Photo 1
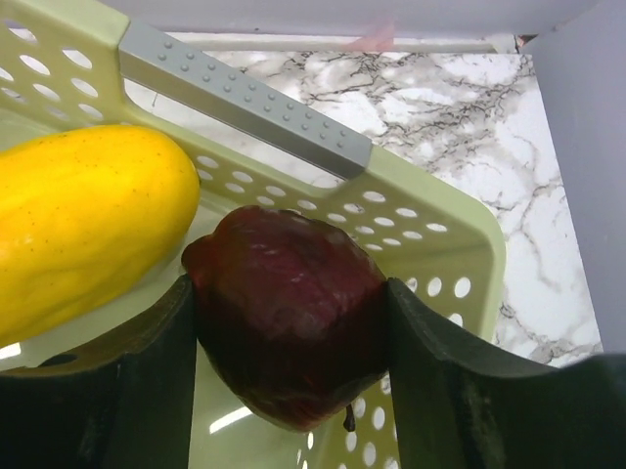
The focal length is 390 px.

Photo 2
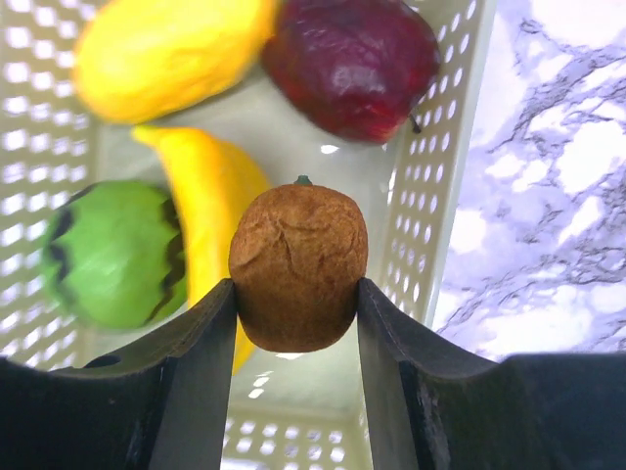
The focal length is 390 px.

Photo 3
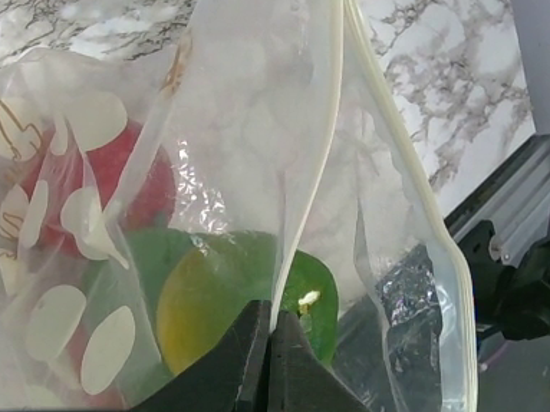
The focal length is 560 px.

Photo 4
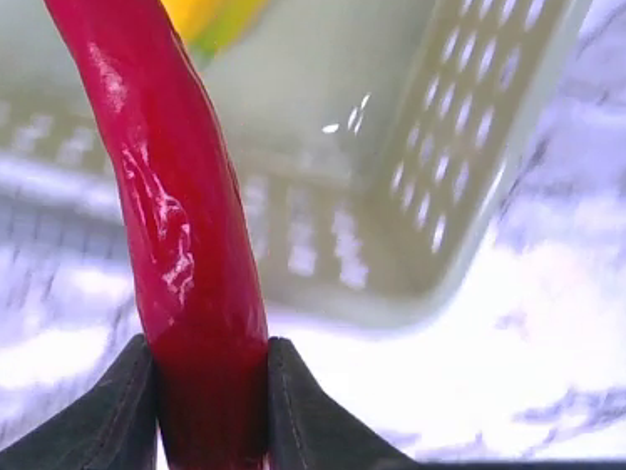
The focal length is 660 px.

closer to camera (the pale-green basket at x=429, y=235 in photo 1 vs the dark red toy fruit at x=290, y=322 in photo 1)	dark red toy fruit
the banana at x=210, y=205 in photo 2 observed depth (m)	0.183
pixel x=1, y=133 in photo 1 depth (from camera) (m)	0.154
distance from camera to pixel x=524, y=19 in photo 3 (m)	0.703
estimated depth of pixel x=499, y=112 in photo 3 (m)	0.662
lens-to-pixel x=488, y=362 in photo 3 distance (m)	0.634
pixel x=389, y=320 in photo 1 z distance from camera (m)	0.124
